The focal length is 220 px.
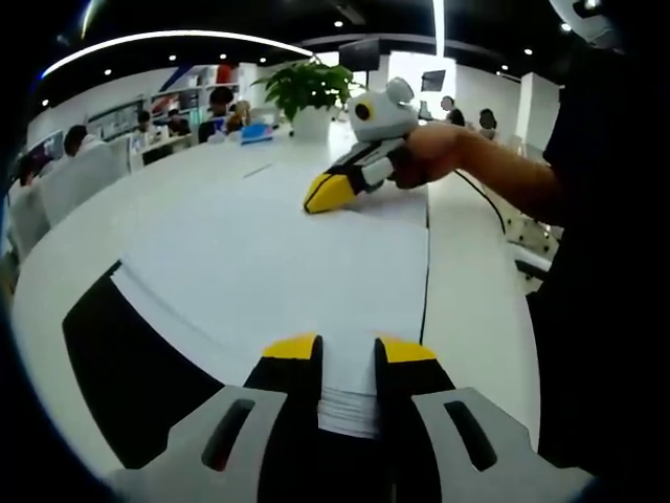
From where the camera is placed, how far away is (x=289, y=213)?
25.1 centimetres

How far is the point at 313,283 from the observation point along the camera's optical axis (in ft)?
0.534

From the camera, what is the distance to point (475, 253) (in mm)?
205

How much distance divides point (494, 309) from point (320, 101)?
74.2cm

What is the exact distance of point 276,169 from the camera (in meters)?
0.404

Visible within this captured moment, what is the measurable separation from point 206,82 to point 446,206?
565.6cm

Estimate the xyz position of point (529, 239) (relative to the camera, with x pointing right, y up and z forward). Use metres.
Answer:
(1.869, 0.060, 1.675)

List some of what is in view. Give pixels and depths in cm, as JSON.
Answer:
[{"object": "white bench", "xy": [476, 304], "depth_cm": 14.9}]

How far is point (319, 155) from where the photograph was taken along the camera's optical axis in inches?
19.90

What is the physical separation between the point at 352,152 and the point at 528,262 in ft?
1.228

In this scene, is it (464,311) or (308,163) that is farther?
(308,163)

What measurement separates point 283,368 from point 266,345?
1.76 inches

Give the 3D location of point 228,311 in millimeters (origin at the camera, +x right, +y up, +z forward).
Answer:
(-80, -46, 134)

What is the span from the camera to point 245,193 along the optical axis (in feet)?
0.991

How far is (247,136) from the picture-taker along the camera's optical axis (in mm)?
696

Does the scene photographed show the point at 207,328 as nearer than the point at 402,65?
Yes

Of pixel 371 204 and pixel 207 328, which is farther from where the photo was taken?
pixel 371 204

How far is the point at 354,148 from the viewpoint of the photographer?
27.1 cm
